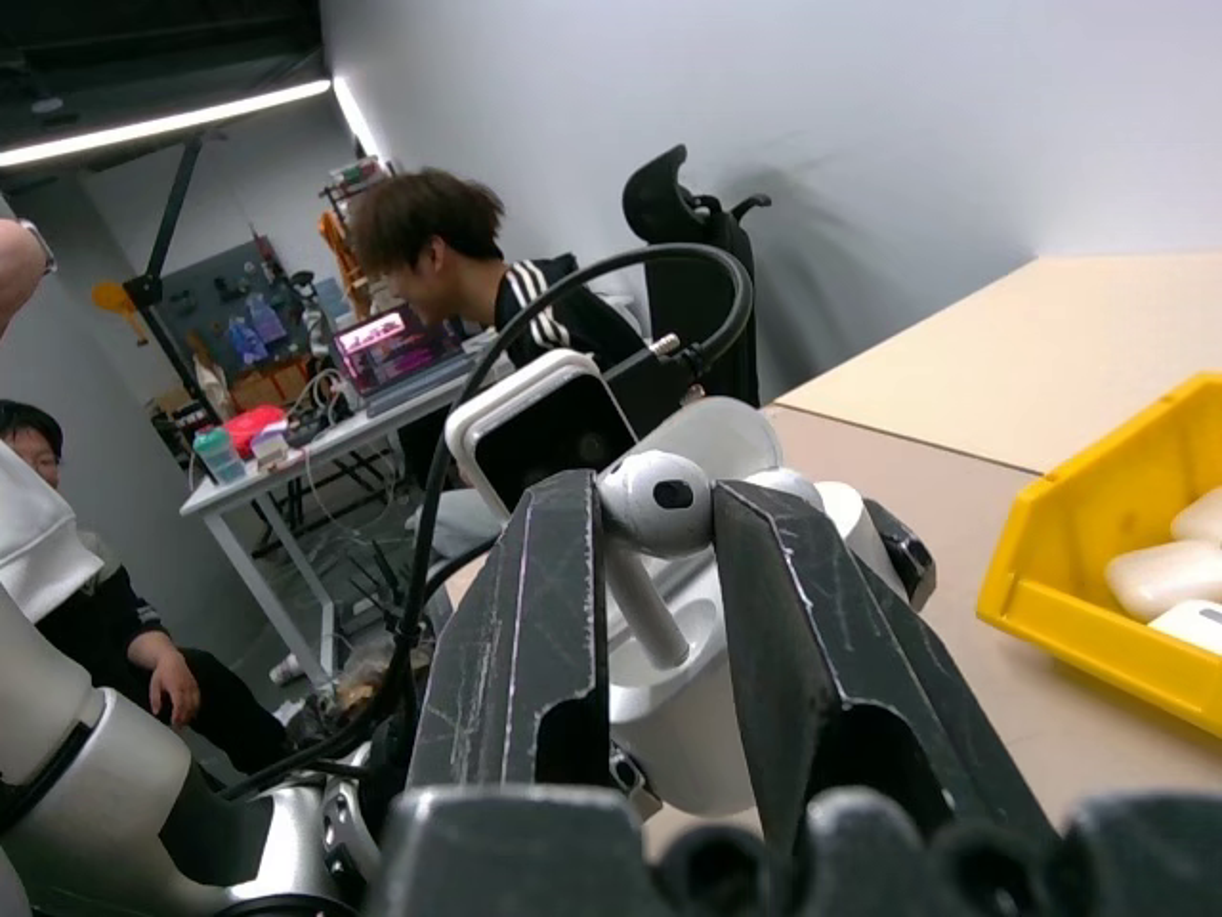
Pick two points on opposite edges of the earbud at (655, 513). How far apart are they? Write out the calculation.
Physical size ≈ 1.5 cm
Edges: (655, 451), (655, 556)
Size in pixels = 556 - 451 = 105 px
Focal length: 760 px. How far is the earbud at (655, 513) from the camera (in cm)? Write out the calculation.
Distance = focal length * physical size / size in pixels = 760 * 1.5 / 105 = 10.9 cm
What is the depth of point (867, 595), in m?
0.069
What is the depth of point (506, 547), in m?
0.075
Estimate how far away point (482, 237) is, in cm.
113.8
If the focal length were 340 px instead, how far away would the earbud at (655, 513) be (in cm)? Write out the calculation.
Distance = focal length * physical size / size in pixels = 340 * 1.5 / 105 = 4.9 cm
